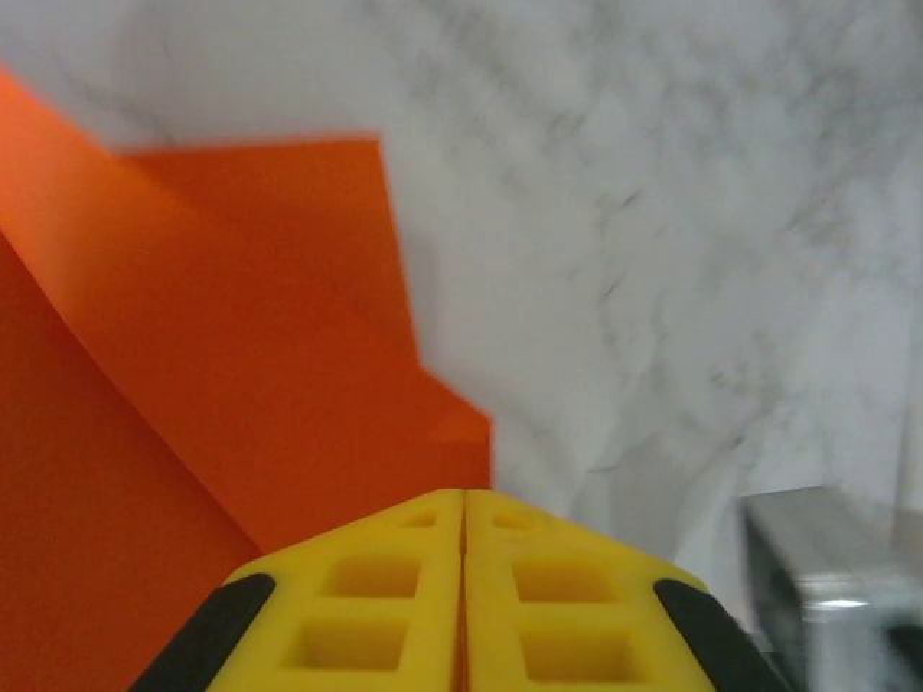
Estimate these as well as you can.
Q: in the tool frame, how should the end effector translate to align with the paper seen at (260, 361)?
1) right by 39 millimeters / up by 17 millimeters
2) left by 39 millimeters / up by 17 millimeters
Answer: 2
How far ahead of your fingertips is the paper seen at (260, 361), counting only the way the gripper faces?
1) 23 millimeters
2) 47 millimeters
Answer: 1
